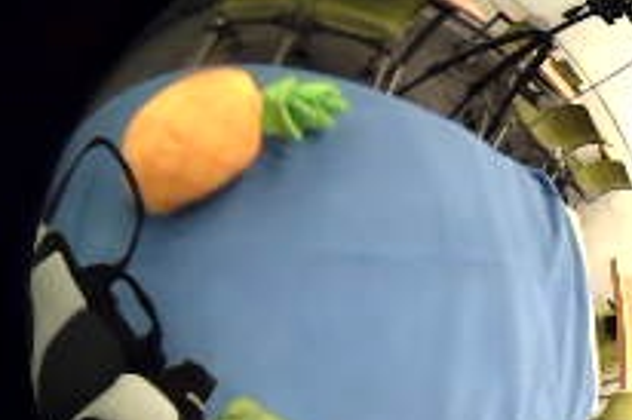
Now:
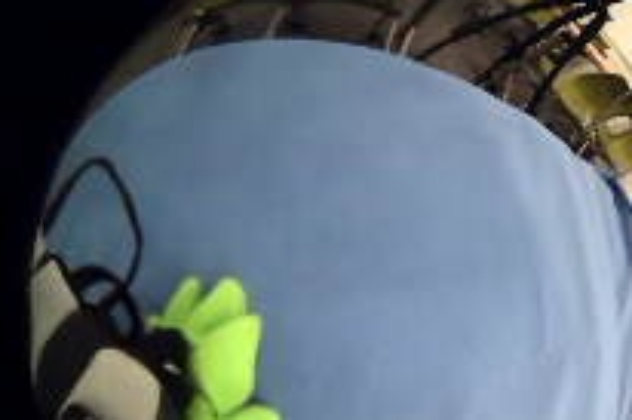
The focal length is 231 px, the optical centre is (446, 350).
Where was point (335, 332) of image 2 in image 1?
[307, 203]
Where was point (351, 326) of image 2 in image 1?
[315, 202]
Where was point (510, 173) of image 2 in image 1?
[421, 157]
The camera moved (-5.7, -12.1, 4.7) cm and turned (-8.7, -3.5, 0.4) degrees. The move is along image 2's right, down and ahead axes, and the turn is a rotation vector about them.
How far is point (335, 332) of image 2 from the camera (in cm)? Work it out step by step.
Match in image 1: (307, 203)
Lens distortion: too large to triangulate
Depth ≈ 7.5 cm
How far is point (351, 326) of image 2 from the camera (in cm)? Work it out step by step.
Match in image 1: (315, 202)
Lens distortion: too large to triangulate
Depth ≈ 7.8 cm
